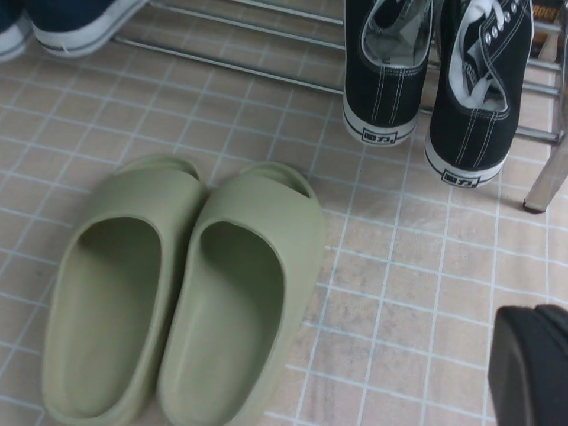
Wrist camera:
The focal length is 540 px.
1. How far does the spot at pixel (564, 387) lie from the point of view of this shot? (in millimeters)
Looks like 80 millimeters.
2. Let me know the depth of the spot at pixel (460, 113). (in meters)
It's 0.410 meters away.
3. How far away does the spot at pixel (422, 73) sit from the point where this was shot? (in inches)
Approximately 16.8 inches.
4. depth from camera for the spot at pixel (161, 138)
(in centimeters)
57.7 centimeters, roughly.
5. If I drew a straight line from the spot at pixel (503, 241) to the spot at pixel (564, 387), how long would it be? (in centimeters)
That's roughly 45.5 centimeters.
